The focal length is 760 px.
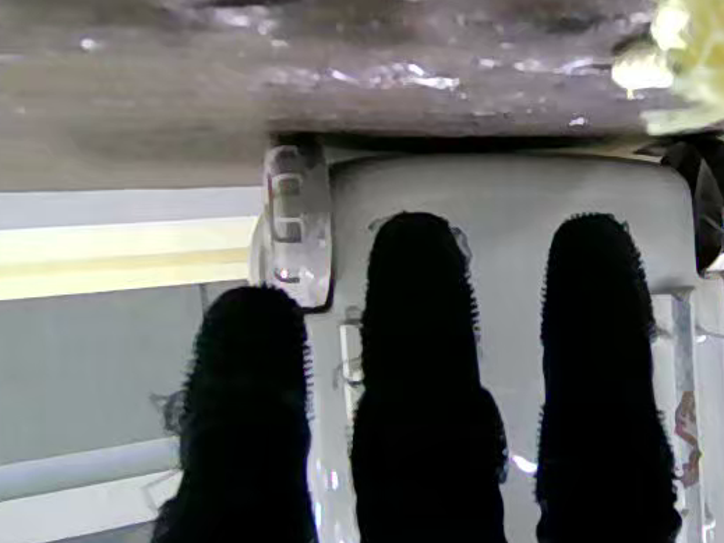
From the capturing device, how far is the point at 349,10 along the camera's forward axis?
0.376 feet

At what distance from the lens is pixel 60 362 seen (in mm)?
498

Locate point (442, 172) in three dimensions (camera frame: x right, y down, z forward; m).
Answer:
(0.028, -0.033, 0.252)

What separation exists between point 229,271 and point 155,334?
0.192 feet

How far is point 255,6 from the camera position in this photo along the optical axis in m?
0.112

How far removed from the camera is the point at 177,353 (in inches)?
20.42

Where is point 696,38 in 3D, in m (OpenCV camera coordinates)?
(0.040, -0.028, 0.086)

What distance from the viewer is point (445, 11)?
11.3 centimetres

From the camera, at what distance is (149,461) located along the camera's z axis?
1.661ft

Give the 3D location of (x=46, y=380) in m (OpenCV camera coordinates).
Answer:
(-0.177, 0.063, 0.495)

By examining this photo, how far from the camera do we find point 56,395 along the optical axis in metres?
0.495

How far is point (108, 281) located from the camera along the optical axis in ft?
1.658

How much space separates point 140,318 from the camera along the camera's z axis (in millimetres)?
513
